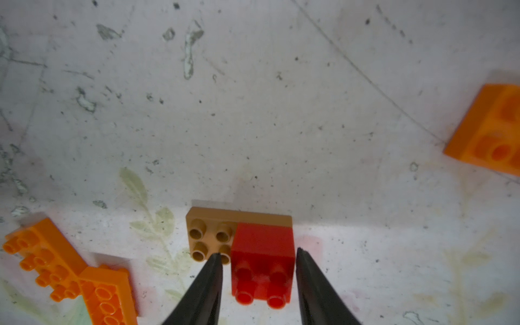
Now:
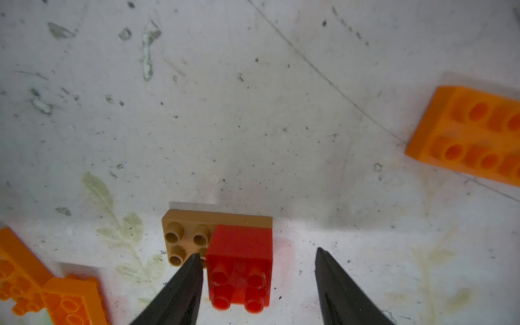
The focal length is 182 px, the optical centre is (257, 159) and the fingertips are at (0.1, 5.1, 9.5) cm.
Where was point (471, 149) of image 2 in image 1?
[519, 150]
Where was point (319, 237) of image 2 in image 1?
[348, 236]
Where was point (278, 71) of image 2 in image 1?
[318, 69]
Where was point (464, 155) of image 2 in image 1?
[511, 156]
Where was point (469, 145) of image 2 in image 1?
[517, 145]
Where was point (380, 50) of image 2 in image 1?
[423, 48]
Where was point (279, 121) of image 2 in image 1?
[315, 119]
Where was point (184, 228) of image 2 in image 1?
[207, 225]
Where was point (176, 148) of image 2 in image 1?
[212, 145]
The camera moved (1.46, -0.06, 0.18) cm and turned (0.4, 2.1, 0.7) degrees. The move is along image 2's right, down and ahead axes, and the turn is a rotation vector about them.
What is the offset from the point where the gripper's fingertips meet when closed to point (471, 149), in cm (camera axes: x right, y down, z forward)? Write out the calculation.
In image 1: (519, 150)
Lens distortion: small
Corrected for the turn = (519, 150) rotated by (-0.4, -2.1, -0.7) degrees = (499, 149)
Parallax in x = 499 - 471 = 28 px
Pixels from centre = 499 - 257 = 242 px
Depth = (focal length * move right - pixels from centre * move ahead) / parallax = (182 * 1.46 - 242 * 0.18) / 28 = (265.72 - 43.56) / 28 = 222.16 / 28 = 7.9 cm
Right of the camera = (x - centre x) * depth / focal length = (471 - 257) * 7.9 / 182 = 9.3 cm
Down from the camera = (y - centre y) * depth / focal length = (149 - 159) * 7.9 / 182 = -0.4 cm
From the fingertips = (right, down, depth) - fingertips = (9.3, -0.4, 7.9) - (0.1, 5.1, 9.5) = (9.2, -5.5, -1.6) cm
Between the fingers? no
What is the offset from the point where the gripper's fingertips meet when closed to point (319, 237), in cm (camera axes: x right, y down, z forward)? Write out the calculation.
In image 1: (348, 236)
Lens distortion: small
Corrected for the turn = (348, 236) rotated by (-0.4, -2.1, -0.7) degrees = (341, 235)
Parallax in x = 341 - 319 = 22 px
Pixels from centre = 341 - 257 = 84 px
Depth = (focal length * move right - pixels from centre * move ahead) / parallax = (182 * 1.46 - 84 * 0.18) / 22 = (265.72 - 15.12) / 22 = 250.6 / 22 = 11.4 cm
Right of the camera: about 3.9 cm
Down from the camera: about 4.6 cm
From the fingertips = (right, down, depth) - fingertips = (3.9, 4.6, 11.4) - (0.1, 5.1, 9.5) = (3.8, -0.5, 1.9) cm
Between the fingers? no
